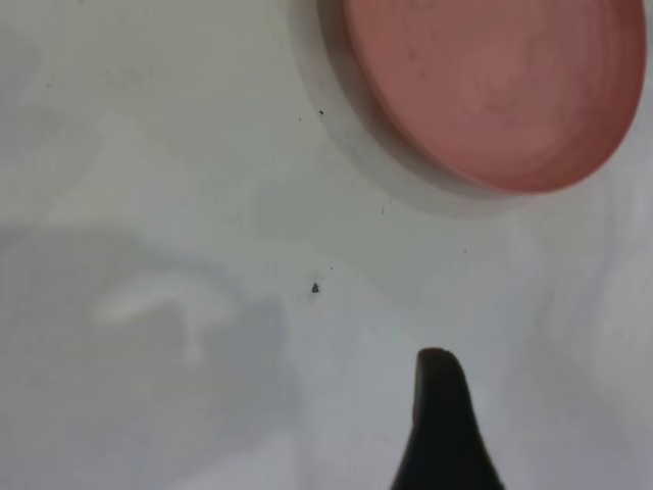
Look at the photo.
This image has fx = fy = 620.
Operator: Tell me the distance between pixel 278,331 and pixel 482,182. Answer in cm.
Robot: That's roughly 13.0 centimeters.
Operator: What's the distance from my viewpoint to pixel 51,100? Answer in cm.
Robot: The camera is 25.5 centimeters from pixel 51,100.
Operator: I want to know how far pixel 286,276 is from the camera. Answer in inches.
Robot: Approximately 11.6 inches.
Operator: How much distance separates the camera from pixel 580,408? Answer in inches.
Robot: Maybe 14.8 inches.
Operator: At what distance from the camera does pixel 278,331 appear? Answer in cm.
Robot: That's 29.2 centimeters.
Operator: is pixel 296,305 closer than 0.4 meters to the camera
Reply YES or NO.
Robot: YES
